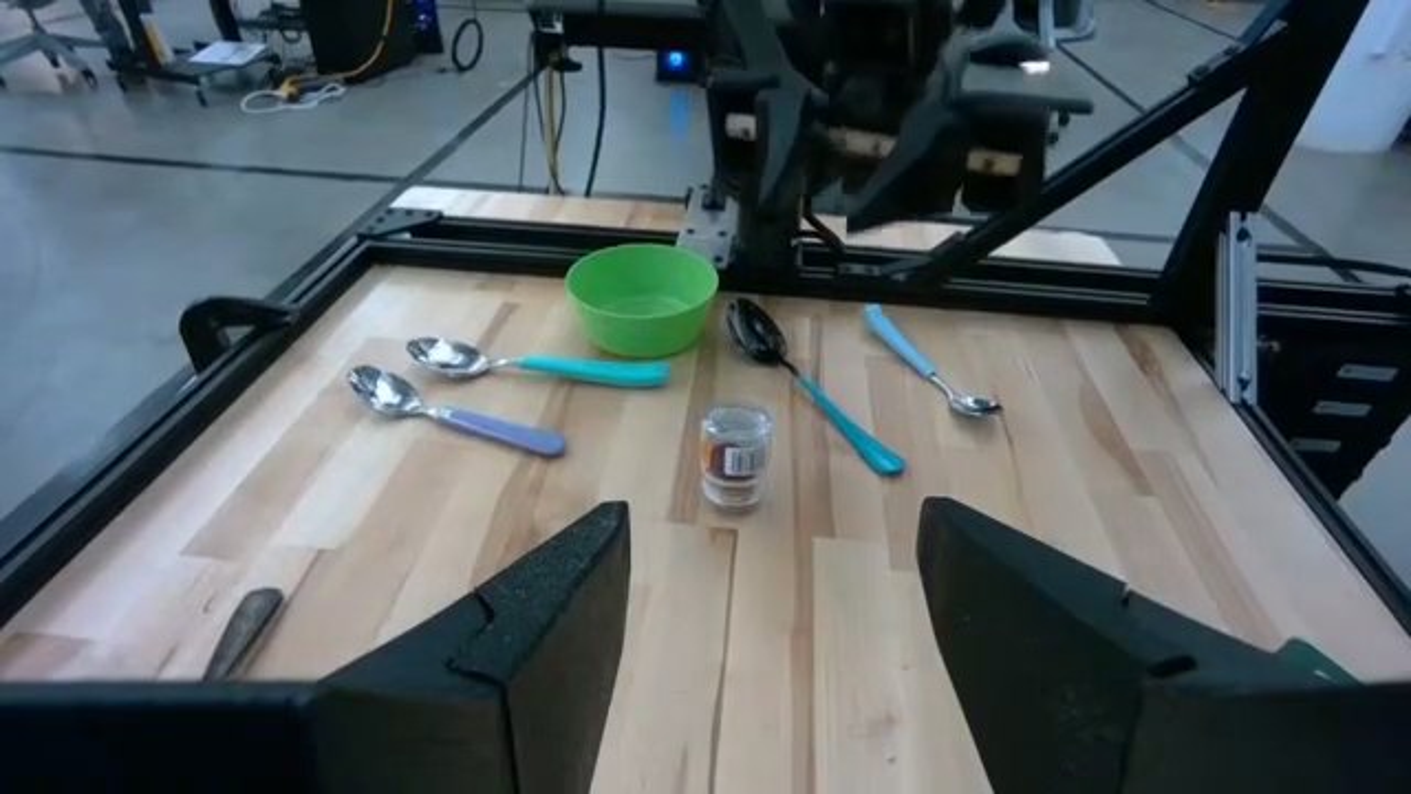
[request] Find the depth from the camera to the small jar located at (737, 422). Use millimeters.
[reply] The camera is 409mm from the small jar located at (737, 422).
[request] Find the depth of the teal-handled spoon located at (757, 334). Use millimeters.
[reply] The camera is 556mm from the teal-handled spoon located at (757, 334).
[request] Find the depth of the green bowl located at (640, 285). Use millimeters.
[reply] The camera is 602mm from the green bowl located at (640, 285).
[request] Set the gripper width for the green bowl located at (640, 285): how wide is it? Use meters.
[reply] Looks like 0.108m.
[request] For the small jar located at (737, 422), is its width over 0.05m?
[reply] nope
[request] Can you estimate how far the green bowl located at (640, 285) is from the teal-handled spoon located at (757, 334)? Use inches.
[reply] It's about 4.5in.
